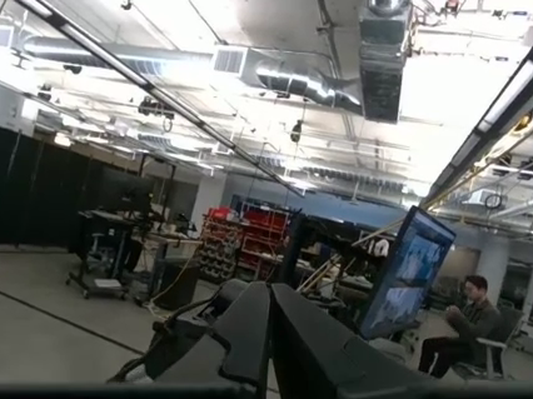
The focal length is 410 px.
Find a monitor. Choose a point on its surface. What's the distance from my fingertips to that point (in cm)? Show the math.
Where the fingertips would meet: at (270, 300), depth: about 11.0 cm
Monitor: at (407, 270), depth: about 128.9 cm
Forward = object depth - fingertip depth = 128.9 - 11.0 = 117.9 cm
Right of the fingertips: about 54.7 cm
Down from the fingertips: about 11.2 cm
Total distance = sqrt(forward^2 + right^2 + down^2) = sqrt(117.9^2 + 54.7^2 + 11.2^2) = 130.5 cm
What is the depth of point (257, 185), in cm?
575.5
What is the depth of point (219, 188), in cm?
581.1
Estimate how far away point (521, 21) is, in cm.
282.6
